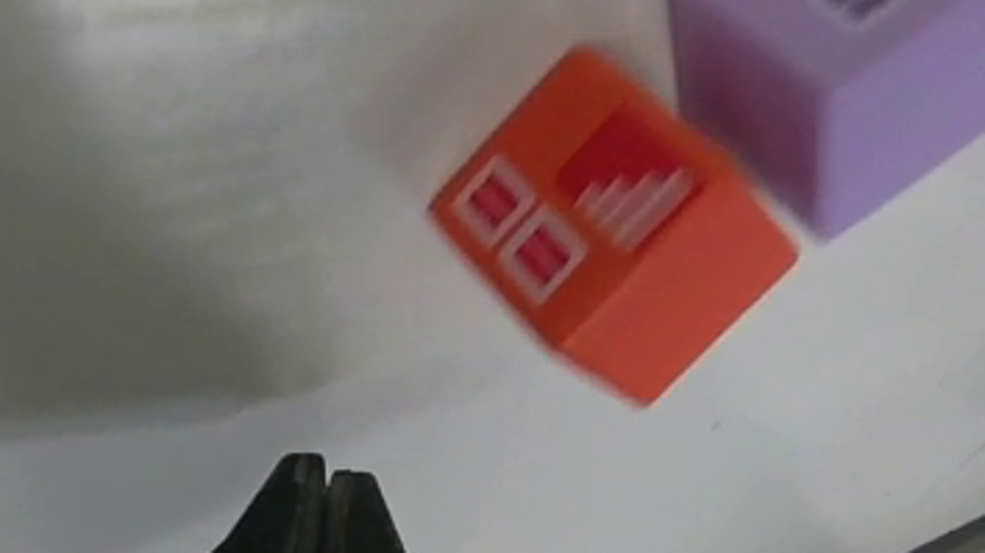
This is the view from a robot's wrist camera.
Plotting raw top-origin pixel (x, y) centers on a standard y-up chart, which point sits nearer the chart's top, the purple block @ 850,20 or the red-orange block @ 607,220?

the red-orange block

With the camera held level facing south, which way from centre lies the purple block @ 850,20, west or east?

west

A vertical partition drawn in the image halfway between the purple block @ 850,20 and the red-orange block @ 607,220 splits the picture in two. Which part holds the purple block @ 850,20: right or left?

right

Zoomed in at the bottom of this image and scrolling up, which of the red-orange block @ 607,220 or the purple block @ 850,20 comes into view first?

the red-orange block

